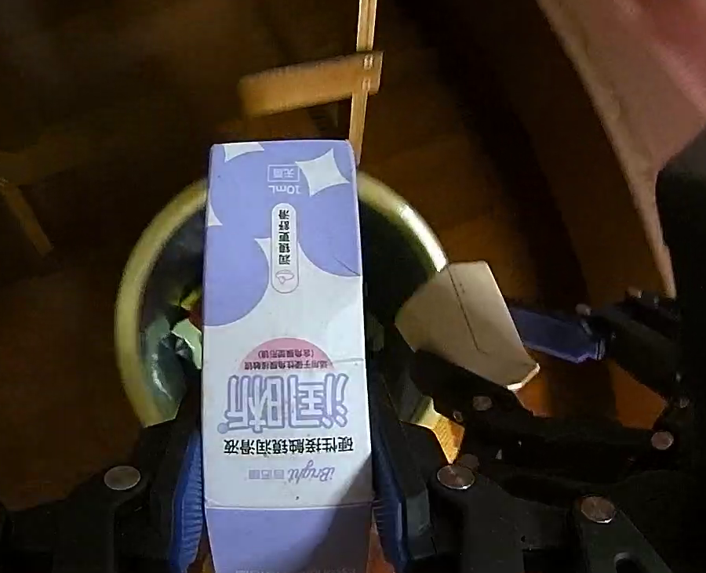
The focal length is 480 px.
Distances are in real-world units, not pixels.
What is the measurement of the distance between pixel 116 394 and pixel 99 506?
18.55 inches

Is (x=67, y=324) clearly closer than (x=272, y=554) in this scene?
No

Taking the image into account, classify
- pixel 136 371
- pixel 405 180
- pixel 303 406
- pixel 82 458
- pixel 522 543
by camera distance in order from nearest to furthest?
pixel 522 543, pixel 303 406, pixel 136 371, pixel 82 458, pixel 405 180

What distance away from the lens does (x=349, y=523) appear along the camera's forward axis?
88 mm

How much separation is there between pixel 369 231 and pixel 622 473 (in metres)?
0.297

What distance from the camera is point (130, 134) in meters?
0.390

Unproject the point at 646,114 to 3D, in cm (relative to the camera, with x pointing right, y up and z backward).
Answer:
(25.5, 13.9, -33.9)

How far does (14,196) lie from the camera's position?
387mm

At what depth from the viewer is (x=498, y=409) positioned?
5.40 inches

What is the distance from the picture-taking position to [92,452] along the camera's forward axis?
18.08 inches

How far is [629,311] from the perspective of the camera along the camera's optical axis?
173mm

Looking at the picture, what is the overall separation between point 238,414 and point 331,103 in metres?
0.559

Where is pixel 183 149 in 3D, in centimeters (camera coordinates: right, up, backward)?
(-19.7, 16.1, -52.8)

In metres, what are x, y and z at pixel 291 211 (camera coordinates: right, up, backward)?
(-0.013, 0.016, -0.102)

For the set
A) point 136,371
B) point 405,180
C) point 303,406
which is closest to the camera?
point 303,406

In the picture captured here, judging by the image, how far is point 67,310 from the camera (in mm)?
467

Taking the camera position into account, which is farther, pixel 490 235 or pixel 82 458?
pixel 490 235

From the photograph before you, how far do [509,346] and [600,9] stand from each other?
0.337 m

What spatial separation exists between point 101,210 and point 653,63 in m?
0.568

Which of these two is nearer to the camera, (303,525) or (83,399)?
(303,525)

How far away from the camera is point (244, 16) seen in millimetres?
588

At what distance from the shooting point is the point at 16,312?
447 mm

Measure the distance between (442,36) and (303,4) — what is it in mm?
211
